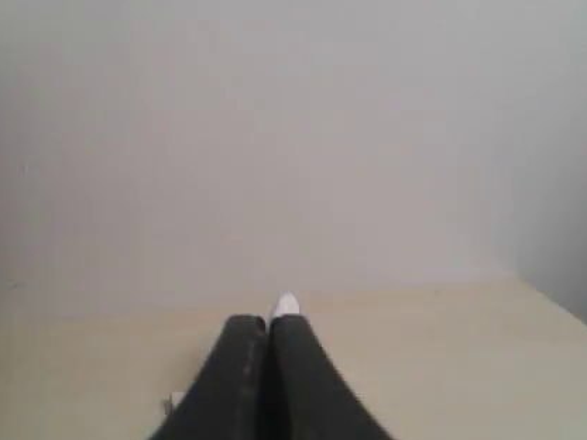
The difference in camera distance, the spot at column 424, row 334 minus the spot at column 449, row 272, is -4.3 inches.
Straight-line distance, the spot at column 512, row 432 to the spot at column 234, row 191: 13.2 inches.
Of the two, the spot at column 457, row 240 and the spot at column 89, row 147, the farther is the spot at column 457, row 240.
